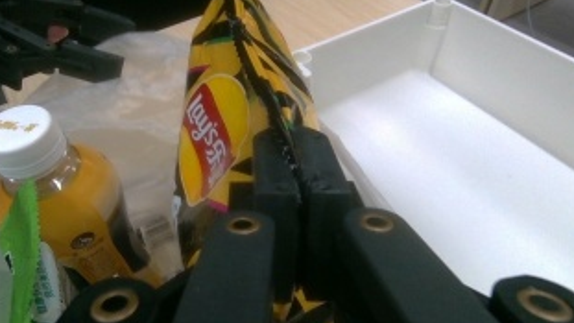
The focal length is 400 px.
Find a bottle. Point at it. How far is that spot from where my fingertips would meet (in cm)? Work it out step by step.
Where the fingertips would meet: pixel (282, 157), depth ~ 11.2 cm
Bottle: pixel (89, 235), depth ~ 19.1 cm
Ahead = object depth - fingertip depth = 19.1 - 11.2 = 7.9 cm
Right of the fingertips ~ -8.6 cm
Down from the fingertips ~ 4.2 cm
Total distance = sqrt(ahead**2 + right**2 + down**2) = sqrt(7.9**2 + (-8.6)**2 + 4.2**2) = 12.4 cm
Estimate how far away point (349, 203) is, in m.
0.080
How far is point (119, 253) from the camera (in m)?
0.220
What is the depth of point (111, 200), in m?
0.198
